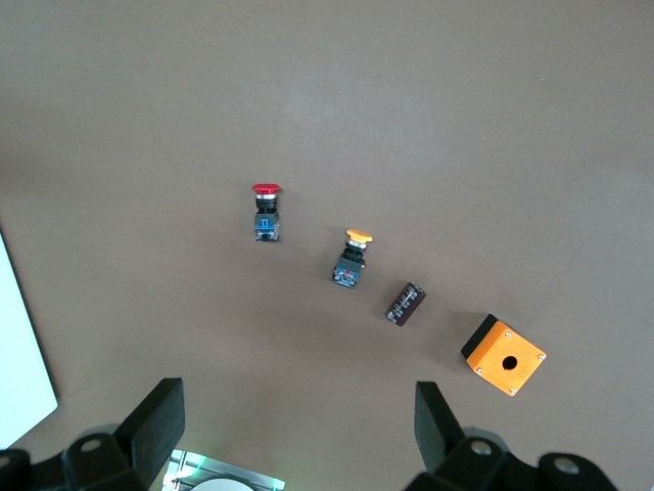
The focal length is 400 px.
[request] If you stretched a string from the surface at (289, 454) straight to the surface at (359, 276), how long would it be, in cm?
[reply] distance from the surface at (289, 454) to the surface at (359, 276) is roughly 33.4 cm
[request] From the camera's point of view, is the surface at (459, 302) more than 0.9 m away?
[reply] No.
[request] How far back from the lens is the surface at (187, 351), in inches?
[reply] The distance between the lens and the surface at (187, 351) is 24.6 in.
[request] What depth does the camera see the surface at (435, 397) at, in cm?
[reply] The surface at (435, 397) is at a depth of 13.2 cm.
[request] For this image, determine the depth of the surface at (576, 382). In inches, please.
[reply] From the viewpoint of this photo, the surface at (576, 382) is 24.4 in away.
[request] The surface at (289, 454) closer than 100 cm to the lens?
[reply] Yes.
